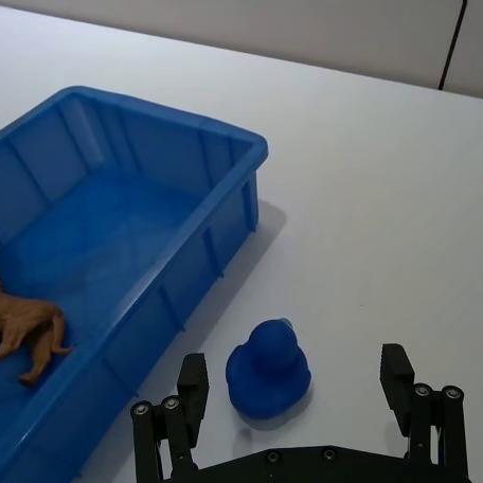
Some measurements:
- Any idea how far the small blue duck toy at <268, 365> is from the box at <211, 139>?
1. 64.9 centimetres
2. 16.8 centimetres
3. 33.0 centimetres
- 2
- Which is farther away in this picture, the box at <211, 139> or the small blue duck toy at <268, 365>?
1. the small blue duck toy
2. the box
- 2
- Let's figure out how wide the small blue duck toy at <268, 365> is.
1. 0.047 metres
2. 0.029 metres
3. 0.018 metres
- 1
